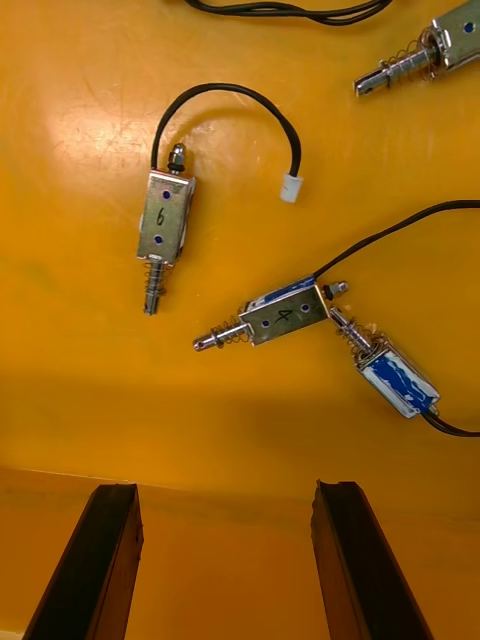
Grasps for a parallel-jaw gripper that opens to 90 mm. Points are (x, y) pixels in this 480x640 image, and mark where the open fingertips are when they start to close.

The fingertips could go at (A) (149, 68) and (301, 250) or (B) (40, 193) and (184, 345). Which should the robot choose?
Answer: A

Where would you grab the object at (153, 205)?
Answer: [[117, 291], [298, 116]]

